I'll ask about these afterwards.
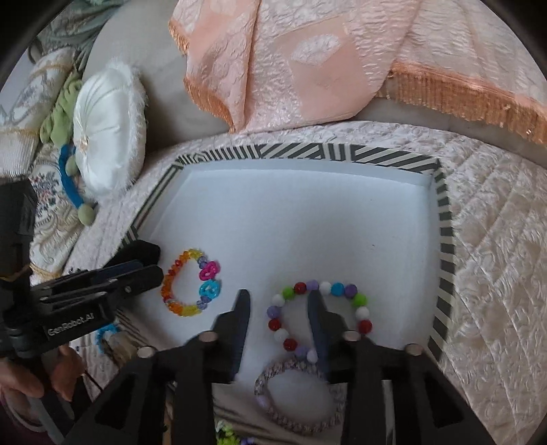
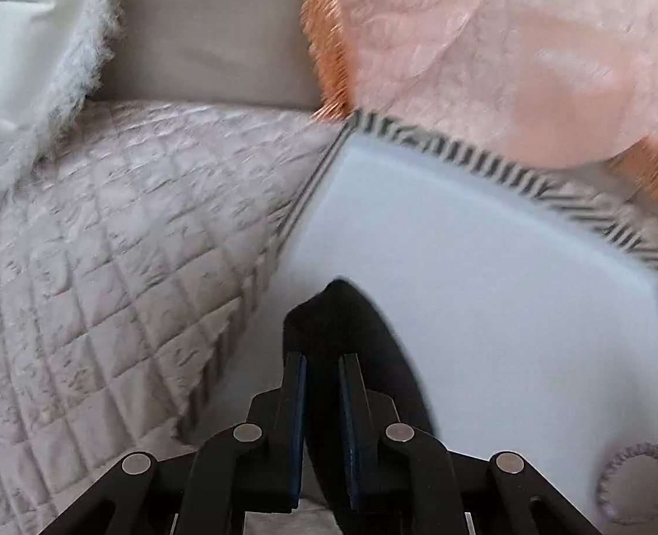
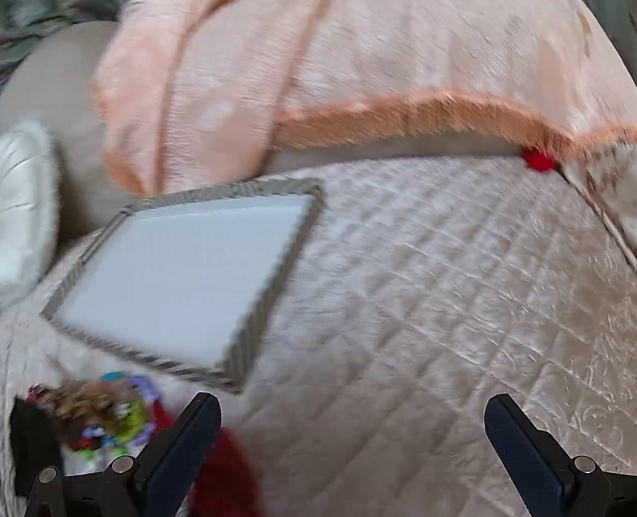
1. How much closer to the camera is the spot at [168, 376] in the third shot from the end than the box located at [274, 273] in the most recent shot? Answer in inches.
6.7 in
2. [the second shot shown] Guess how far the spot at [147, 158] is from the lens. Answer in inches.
Approximately 9.7 in
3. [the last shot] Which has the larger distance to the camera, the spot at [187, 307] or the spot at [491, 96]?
The spot at [491, 96]
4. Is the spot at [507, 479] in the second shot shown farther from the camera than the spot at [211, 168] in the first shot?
No
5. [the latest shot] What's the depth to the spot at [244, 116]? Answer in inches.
Approximately 14.9 in
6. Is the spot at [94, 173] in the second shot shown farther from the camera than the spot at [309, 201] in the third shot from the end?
Yes
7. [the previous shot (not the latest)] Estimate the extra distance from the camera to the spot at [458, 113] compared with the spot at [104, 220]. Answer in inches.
Approximately 2.3 in
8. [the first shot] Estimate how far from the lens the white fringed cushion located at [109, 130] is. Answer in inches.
Approximately 11.4 in
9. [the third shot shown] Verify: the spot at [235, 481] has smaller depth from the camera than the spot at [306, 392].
Yes
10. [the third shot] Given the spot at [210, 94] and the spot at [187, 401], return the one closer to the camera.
The spot at [187, 401]
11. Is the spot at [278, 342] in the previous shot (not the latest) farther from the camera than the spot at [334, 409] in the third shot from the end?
Yes
